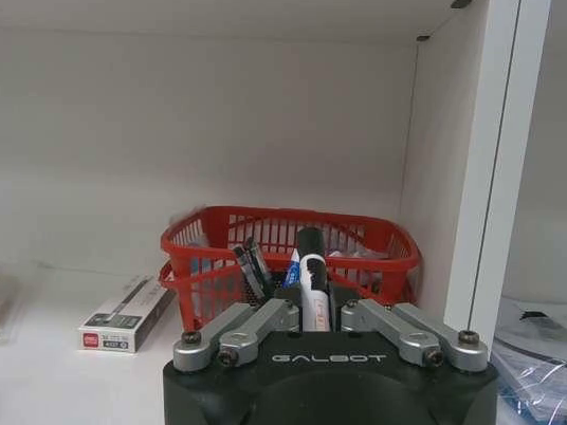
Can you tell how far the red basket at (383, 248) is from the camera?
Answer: About 20 inches.
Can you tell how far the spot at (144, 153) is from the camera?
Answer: About 22 inches.
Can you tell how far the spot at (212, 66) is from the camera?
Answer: About 20 inches.
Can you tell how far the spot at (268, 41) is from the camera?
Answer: About 20 inches.
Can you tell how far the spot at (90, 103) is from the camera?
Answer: About 21 inches.
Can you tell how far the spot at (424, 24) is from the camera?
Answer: About 15 inches.
